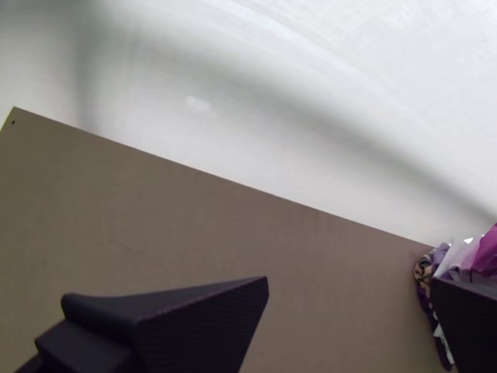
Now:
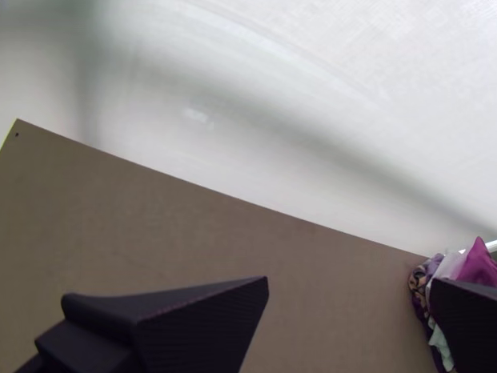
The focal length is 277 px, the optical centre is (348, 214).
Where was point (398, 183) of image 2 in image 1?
[404, 170]
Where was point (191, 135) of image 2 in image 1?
[191, 120]
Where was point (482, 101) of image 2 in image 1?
[491, 85]
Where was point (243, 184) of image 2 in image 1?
[245, 169]
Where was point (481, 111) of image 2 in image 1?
[489, 96]
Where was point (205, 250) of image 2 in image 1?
[204, 236]
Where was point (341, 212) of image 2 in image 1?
[345, 199]
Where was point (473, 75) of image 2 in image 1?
[481, 58]
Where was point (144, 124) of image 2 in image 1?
[143, 109]
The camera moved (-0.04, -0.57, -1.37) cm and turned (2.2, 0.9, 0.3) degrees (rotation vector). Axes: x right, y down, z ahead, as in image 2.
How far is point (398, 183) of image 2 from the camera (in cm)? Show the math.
In image 1: (404, 170)
Lens distortion: small
Without the rotation = (404, 170) rotated by (-2.2, -0.9, -0.3) degrees = (399, 181)
Disparity in y = 181 - 183 = -2 px, too small to triangulate
Depth by eye: about 59.2 cm
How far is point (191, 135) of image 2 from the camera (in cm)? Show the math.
In image 1: (191, 120)
Lens distortion: too large to triangulate
Depth by eye: about 39.3 cm
